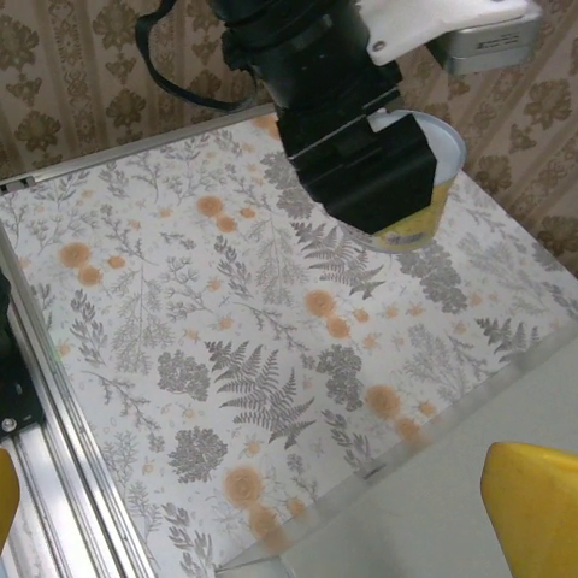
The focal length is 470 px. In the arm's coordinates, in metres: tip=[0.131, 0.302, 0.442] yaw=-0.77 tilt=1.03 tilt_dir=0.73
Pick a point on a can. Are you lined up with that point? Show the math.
Can: at (411, 234)
Spot straight below the gripper: (197, 573)
Offset right in the image ≈ 0.126 m
Offset up in the image ≈ 0.178 m
Image right, in the arm's axes = (cos(yaw), sin(yaw)) = (cos(-0.77), sin(-0.77)) = (0.718, -0.696)
Image up, in the arm's axes = (-sin(yaw), cos(yaw)) = (0.696, 0.718)
Move = offset right × image right + offset up × image up = 0.126 × (0.718, -0.696) + 0.178 × (0.696, 0.718) = (0.214, 0.040) m
Target = tip + move = (0.131, 0.302) + (0.214, 0.040) = (0.345, 0.342) m
Distance to move = √(0.214² + 0.040²) = 0.218 m
Lined up (within 0.02 m)? 0.218 ≥ 0.02, so no
